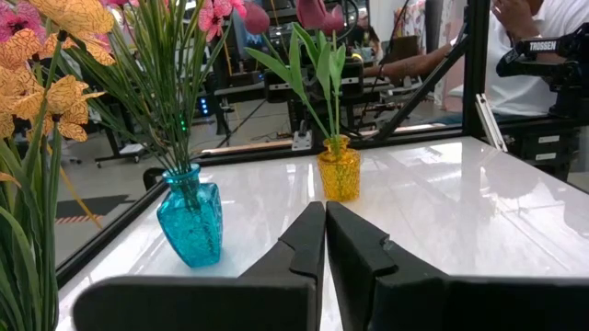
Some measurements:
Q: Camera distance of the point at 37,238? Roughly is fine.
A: 14 cm
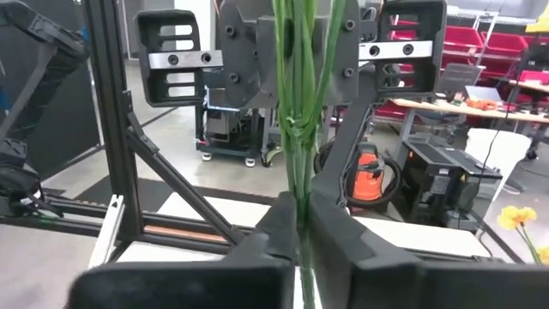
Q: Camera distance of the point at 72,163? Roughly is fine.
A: 248 cm
